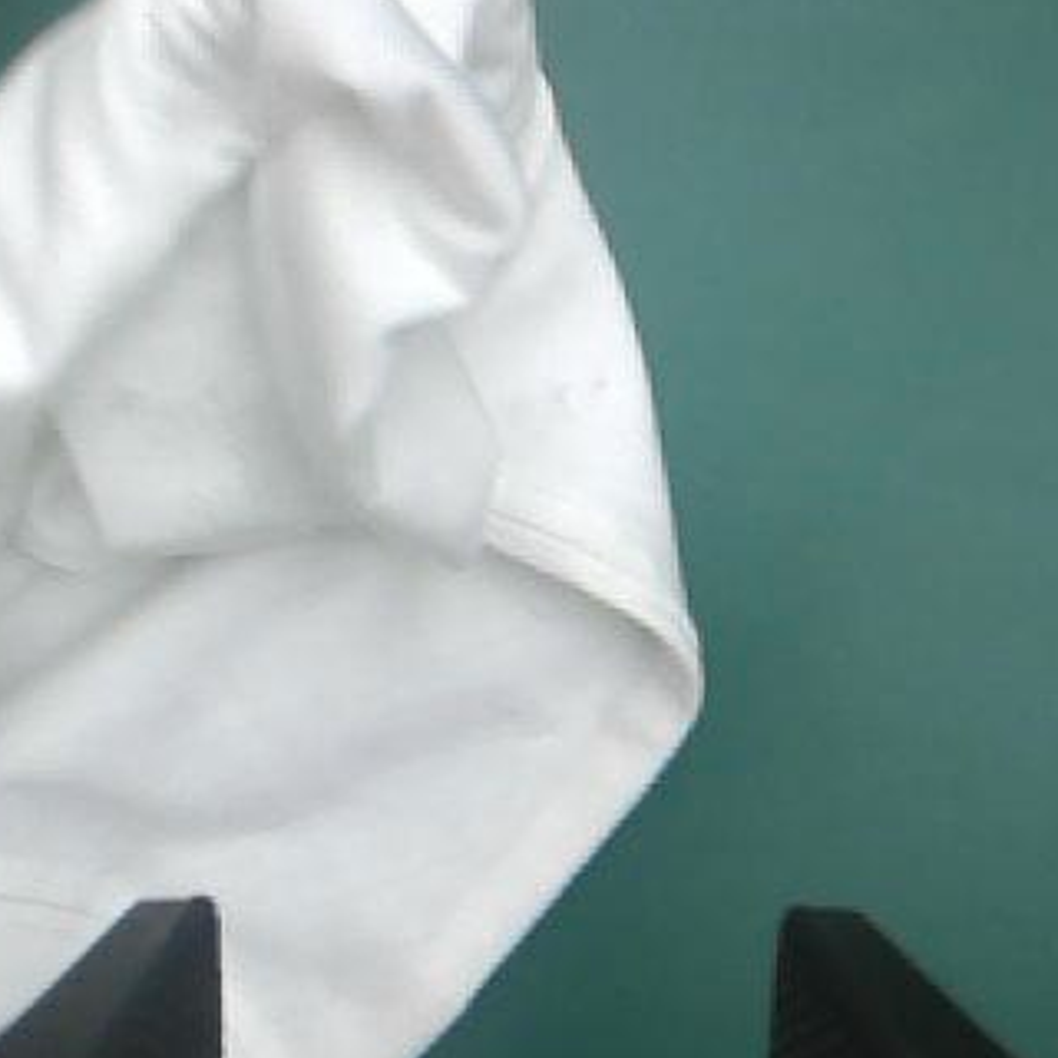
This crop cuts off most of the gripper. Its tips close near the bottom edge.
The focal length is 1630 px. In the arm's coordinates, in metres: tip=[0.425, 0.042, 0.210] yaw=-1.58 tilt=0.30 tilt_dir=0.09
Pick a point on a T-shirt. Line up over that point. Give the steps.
T-shirt: pixel (249, 467)
Where the gripper would land: (511, 759)
Offset right in the picture ≈ -0.033 m
Offset up in the picture ≈ 0.043 m
Picture right, in the arm's axes = (cos(yaw), sin(yaw)) = (cos(-1.58), sin(-1.58)) = (-0.009, -1.000)
Picture up, in the arm's axes = (-sin(yaw), cos(yaw)) = (1.000, -0.009)
Move = offset right × picture right + offset up × picture up = -0.033 × (-0.009, -1.000) + 0.043 × (1.000, -0.009) = (0.043, 0.033) m
New position = tip + move = (0.425, 0.042) + (0.043, 0.033) = (0.468, 0.075) m
Length of the move = √(0.043² + 0.033²) = 0.054 m
Lined up already (within 0.02 m)? 0.054 ≥ 0.02, so no
